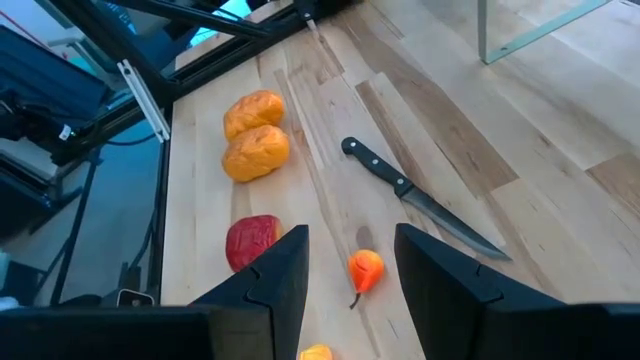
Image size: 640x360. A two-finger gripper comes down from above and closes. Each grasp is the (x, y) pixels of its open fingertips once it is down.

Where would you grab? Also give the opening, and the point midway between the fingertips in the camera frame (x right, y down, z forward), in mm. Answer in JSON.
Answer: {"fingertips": [[348, 258], [387, 289]], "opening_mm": 48, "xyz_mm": [37, 83, 293]}

